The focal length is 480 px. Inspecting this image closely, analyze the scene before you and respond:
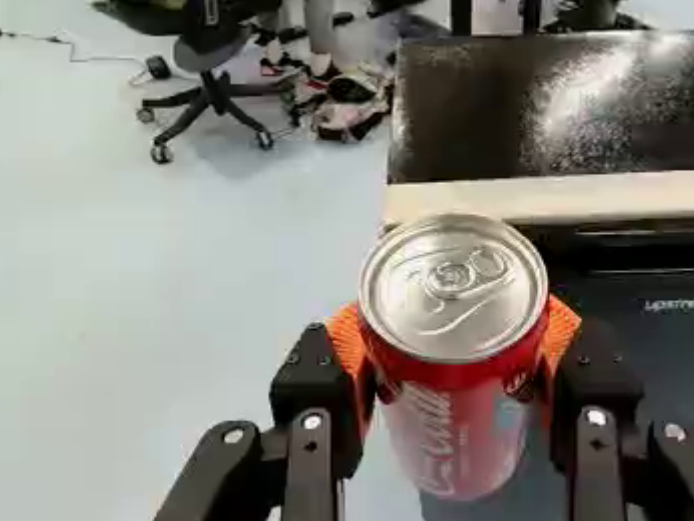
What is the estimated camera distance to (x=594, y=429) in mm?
115

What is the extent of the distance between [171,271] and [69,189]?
2.349 ft

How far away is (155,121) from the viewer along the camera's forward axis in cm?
233.4

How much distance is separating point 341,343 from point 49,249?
1.83 meters

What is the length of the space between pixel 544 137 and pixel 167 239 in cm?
148.1

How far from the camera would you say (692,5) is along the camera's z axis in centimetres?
269.6

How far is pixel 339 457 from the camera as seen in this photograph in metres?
0.14

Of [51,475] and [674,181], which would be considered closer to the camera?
[674,181]

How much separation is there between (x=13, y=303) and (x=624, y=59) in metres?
1.69

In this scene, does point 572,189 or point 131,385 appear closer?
point 572,189

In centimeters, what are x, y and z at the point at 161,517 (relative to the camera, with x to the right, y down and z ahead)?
(-3.8, 5.5, 11.7)

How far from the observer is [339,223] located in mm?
1610

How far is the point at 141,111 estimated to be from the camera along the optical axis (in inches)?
90.02

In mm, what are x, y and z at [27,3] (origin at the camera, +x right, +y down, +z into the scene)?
(-2464, -2042, 4189)

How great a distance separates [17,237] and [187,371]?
3.056ft

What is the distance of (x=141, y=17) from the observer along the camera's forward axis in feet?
5.89

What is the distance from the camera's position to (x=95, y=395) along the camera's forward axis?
1295mm

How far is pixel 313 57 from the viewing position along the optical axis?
2.18 m

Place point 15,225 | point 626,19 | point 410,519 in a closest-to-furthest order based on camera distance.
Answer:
point 410,519, point 15,225, point 626,19

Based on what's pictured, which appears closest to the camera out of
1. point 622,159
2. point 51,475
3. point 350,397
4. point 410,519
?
point 350,397

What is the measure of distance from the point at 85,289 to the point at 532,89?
1464mm

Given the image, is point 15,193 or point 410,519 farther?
point 15,193

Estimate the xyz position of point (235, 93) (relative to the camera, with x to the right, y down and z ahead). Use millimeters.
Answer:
(-466, -729, 2168)
